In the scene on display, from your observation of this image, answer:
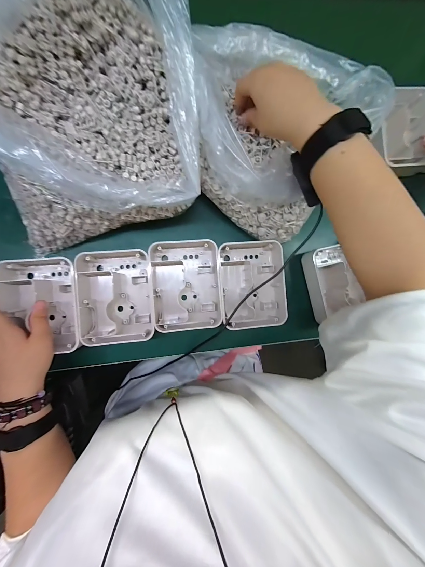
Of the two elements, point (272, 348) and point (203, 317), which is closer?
point (203, 317)

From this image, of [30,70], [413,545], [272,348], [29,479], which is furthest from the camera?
[272,348]

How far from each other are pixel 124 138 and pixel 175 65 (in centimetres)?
9.3

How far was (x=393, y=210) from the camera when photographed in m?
0.201

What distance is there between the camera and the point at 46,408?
269 millimetres

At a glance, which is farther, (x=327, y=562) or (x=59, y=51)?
(x=59, y=51)

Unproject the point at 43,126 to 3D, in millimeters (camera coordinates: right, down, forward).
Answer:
(-184, -171, 236)

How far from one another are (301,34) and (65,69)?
113.3cm

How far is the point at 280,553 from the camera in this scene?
0.433ft

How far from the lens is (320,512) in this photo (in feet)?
0.459

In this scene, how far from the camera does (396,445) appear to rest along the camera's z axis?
5.85 inches

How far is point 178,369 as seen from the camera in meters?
0.431

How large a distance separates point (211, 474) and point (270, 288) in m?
0.257

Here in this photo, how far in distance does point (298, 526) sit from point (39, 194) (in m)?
0.382

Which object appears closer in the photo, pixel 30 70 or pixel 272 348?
pixel 30 70

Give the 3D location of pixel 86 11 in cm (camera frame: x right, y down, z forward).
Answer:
(-13.3, -28.7, 22.9)

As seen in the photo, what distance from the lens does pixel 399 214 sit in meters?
0.199

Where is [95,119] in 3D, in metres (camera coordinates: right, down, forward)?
(-0.131, -0.184, 0.244)

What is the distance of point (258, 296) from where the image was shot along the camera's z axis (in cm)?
36.4

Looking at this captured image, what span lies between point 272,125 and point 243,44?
3.84 inches

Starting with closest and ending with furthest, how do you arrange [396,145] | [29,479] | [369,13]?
[29,479], [396,145], [369,13]

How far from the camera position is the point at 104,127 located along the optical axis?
24.7 centimetres

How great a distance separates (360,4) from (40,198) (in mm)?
1253
